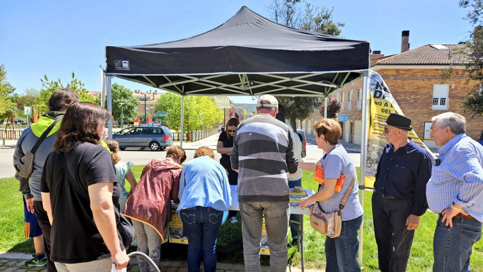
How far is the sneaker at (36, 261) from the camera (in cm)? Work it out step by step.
Edge pixels: (24, 262), (46, 261)
True size across the view ~ 25.2 cm
Apparent size = sqrt((46 - 24)**2 + (262 - 261)**2) = 22 px
Focal length ~ 290 px
Distance from the camera = focal length * true size / apparent size = 290 * 25.2 / 22 = 332.2 cm
